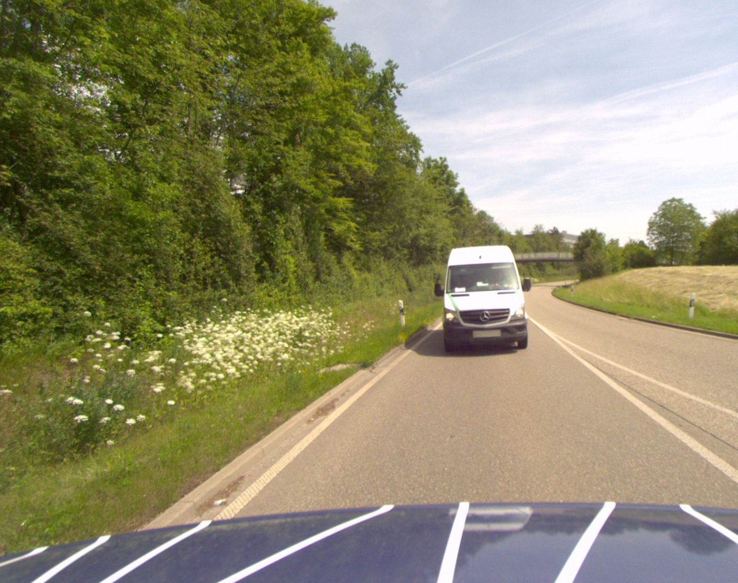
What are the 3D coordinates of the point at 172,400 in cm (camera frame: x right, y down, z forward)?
(-270, 158, 709)

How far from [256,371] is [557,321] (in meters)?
12.0

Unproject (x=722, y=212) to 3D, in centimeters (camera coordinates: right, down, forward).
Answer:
(5952, -1344, 6119)

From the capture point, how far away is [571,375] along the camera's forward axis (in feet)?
23.2

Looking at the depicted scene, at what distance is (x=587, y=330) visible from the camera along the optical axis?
1292cm

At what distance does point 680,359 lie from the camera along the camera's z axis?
306 inches

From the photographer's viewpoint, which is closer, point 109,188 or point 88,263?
point 88,263

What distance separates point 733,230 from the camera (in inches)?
2257

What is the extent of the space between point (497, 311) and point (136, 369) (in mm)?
6694

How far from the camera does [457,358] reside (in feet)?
32.0

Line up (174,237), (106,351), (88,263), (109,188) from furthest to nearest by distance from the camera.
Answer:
(174,237), (109,188), (88,263), (106,351)

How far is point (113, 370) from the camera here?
7.25 meters

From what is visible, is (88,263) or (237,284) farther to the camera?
(237,284)

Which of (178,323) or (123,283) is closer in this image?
(123,283)

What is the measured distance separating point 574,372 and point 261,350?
6.57 m

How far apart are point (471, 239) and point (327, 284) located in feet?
162

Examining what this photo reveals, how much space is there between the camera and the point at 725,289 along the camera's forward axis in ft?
61.1

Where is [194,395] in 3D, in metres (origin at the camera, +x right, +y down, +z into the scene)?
(-2.13, 1.35, 6.26)

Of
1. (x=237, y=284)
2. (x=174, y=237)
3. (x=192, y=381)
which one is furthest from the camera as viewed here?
(x=237, y=284)

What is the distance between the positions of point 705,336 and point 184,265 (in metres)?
13.0

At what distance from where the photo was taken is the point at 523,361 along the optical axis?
871 centimetres

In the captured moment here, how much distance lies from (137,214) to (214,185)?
219 cm

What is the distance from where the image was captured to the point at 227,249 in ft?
37.4
